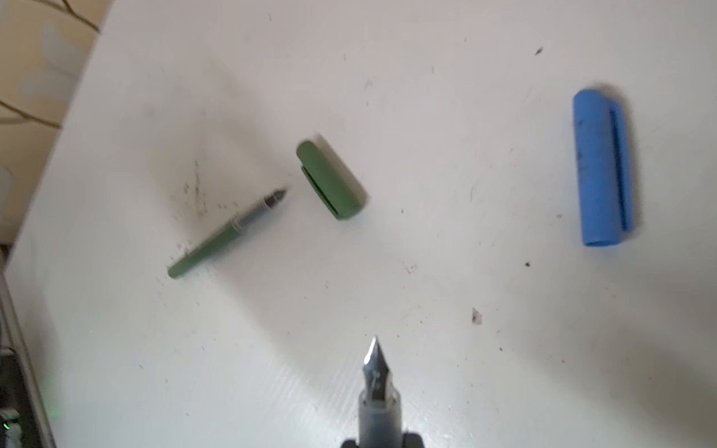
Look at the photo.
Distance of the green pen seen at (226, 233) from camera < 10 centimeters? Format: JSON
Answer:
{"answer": false}
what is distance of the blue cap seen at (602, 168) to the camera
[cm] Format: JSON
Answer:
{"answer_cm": 13.9}
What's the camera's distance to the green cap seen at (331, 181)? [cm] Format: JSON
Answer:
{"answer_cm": 21.7}
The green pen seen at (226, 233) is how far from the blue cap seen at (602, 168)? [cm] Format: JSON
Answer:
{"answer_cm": 21.9}
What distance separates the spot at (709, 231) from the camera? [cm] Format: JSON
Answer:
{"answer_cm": 12.5}
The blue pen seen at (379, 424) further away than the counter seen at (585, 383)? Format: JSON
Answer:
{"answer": false}
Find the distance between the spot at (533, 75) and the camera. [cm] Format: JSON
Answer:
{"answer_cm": 17.2}
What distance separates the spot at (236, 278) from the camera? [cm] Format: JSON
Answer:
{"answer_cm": 26.1}
